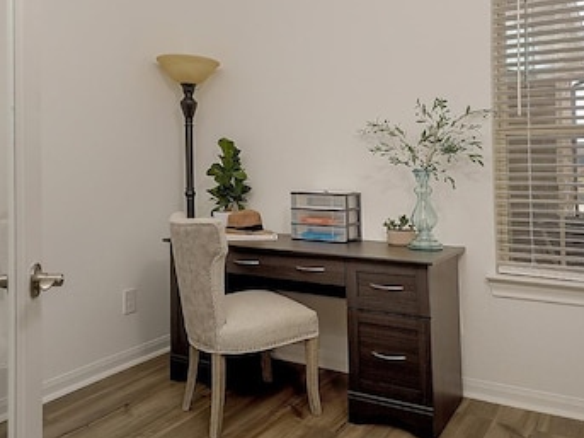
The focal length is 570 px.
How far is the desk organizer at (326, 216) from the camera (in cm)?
310.2
